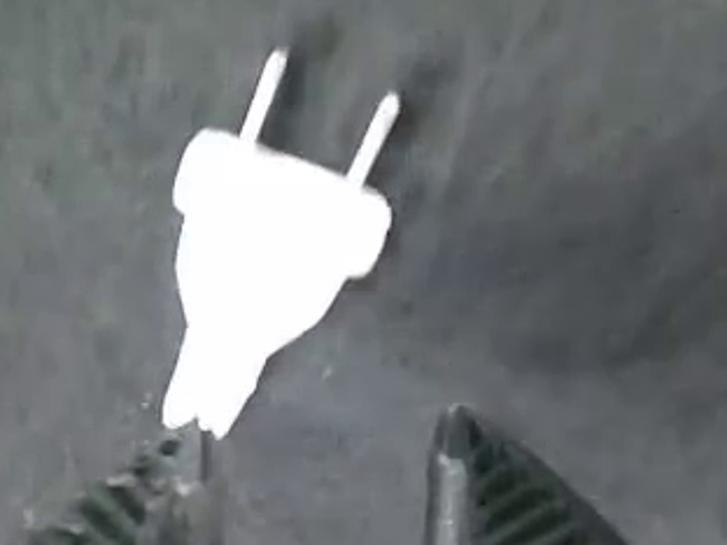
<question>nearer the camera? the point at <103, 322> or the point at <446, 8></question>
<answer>the point at <446, 8></answer>
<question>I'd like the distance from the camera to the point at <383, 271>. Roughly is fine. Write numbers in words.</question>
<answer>one hundred thirty-two millimetres</answer>
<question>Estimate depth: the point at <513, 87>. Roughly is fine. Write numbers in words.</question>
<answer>one hundred twenty millimetres</answer>
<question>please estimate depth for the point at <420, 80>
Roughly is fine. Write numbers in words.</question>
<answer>one hundred nineteen millimetres</answer>
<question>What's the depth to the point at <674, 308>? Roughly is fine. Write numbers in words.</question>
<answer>one hundred thirty-three millimetres</answer>
